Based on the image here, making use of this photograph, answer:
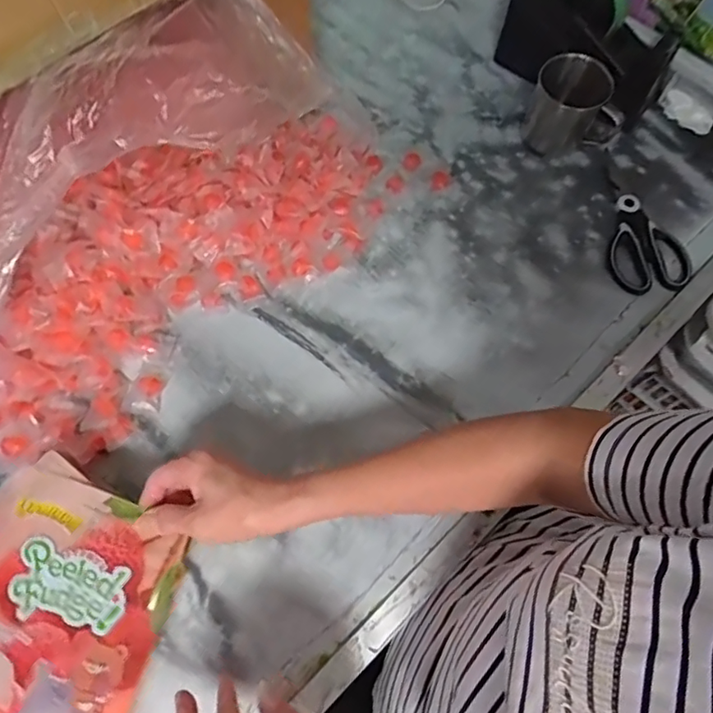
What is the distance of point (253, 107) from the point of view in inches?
19.53

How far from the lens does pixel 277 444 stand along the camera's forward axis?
51.7 centimetres

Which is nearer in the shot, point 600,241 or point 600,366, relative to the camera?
point 600,366

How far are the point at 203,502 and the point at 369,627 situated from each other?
7.24 inches

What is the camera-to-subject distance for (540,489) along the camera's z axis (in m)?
0.39

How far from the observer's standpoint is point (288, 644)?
446 millimetres

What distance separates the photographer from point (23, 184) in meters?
0.47

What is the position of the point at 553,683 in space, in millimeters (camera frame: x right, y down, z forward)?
(99, 165, 266)

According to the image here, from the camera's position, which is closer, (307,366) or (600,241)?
(307,366)

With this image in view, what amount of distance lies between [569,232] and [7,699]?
668 mm

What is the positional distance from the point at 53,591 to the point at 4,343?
0.24 metres

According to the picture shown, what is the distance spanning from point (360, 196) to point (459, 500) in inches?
13.89

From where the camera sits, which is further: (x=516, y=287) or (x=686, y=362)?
(x=686, y=362)

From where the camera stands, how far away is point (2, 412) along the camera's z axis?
489mm

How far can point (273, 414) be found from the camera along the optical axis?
1.737 feet

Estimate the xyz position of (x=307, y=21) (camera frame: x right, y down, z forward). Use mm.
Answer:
(-50, -343, 541)

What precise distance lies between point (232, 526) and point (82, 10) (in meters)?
0.48

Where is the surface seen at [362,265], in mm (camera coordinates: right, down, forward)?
(7, -101, 588)

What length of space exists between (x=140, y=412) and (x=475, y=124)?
521mm

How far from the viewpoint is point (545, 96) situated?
57.8cm

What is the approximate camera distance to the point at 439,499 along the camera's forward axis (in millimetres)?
398

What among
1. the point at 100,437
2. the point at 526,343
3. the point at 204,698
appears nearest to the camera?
the point at 204,698

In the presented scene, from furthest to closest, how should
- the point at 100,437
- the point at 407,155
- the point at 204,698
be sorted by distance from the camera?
the point at 407,155, the point at 100,437, the point at 204,698
